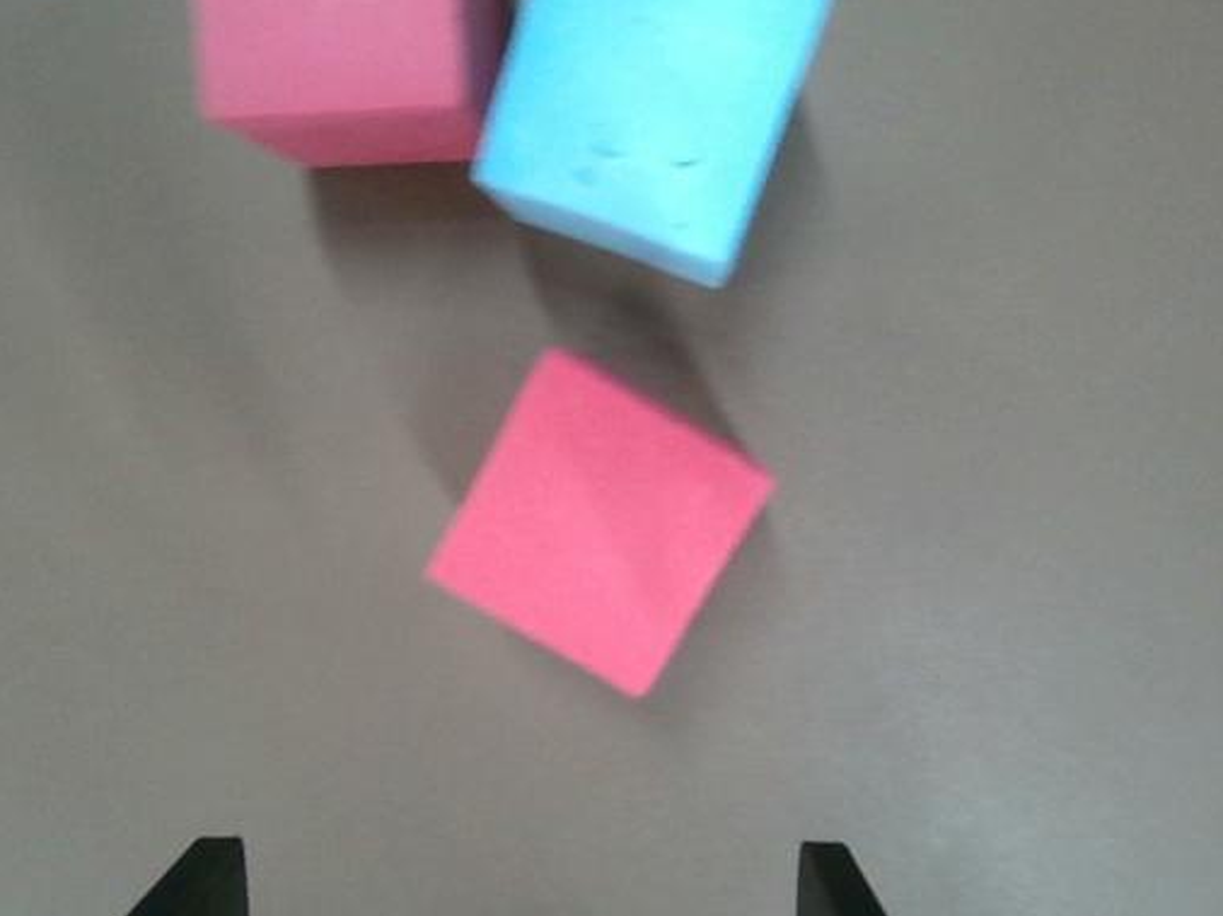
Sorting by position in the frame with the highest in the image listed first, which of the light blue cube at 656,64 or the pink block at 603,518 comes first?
The light blue cube
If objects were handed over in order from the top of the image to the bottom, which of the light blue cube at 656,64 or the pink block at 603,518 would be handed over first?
The light blue cube
